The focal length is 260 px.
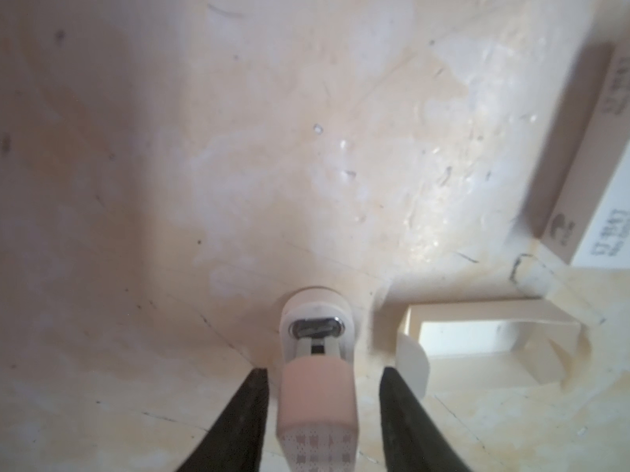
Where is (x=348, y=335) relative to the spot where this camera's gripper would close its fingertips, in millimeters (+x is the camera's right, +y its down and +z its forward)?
(11, -15, 5)

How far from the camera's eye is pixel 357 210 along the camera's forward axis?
0.084m

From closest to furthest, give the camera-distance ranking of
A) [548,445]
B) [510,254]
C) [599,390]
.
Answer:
[510,254]
[599,390]
[548,445]

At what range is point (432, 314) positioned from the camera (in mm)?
98

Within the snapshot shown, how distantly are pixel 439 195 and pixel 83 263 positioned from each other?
0.119 meters

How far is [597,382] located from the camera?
0.408 ft

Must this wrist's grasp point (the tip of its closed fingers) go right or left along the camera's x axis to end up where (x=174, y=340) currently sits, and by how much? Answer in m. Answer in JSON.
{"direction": "left", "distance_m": 0.058}

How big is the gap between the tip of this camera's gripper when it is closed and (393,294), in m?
0.041

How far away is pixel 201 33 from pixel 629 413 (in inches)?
9.70

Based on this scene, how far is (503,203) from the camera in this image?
0.084 metres

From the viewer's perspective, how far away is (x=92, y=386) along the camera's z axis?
0.120 meters

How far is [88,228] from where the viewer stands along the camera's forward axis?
0.087 meters

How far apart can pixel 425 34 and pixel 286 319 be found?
0.292 feet

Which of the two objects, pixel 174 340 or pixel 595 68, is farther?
pixel 174 340

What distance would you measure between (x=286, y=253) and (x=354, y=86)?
5.2 centimetres

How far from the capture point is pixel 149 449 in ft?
0.469

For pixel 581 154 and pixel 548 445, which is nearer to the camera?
pixel 581 154

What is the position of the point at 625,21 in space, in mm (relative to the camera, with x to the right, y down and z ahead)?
(77, -50, 62)

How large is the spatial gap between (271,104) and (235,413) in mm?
78

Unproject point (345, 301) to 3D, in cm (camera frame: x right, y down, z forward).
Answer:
(1.2, 2.3, 10.0)

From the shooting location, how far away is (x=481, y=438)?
144mm

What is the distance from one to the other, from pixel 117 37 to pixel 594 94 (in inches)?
4.87

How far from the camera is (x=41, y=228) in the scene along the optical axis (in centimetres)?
8.7

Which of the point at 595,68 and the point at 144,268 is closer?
the point at 595,68

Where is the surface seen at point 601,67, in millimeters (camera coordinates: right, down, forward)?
(75, -41, 67)

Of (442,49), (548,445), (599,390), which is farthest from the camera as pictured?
(548,445)

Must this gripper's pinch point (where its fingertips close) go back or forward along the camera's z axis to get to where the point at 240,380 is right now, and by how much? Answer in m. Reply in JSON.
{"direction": "forward", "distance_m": 0.025}
